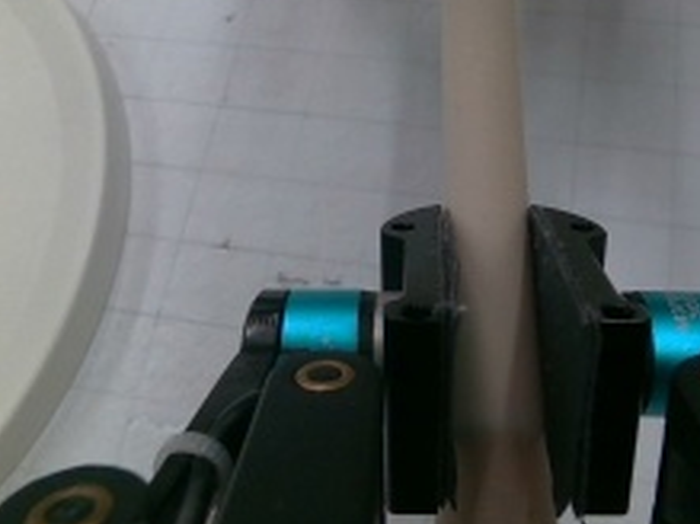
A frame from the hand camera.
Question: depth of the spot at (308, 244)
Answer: About 6.8 in from the camera.

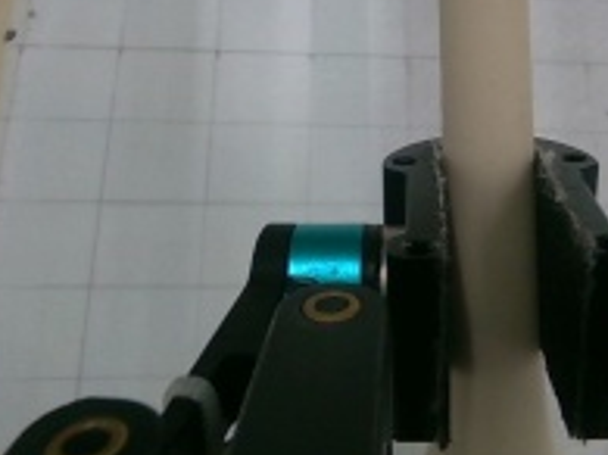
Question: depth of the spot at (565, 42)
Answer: About 6.7 in from the camera.

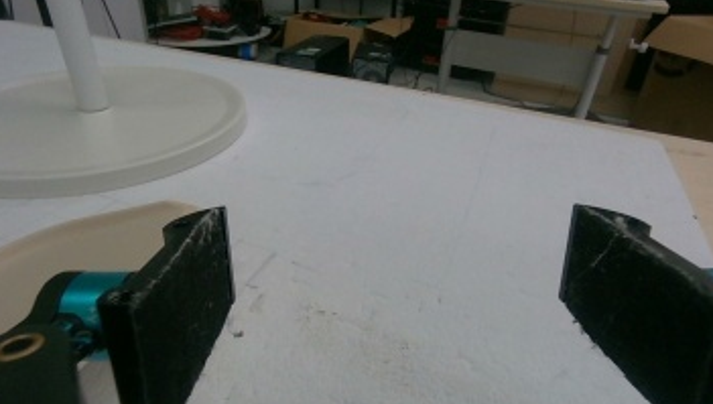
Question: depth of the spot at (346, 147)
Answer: About 12.0 in from the camera.

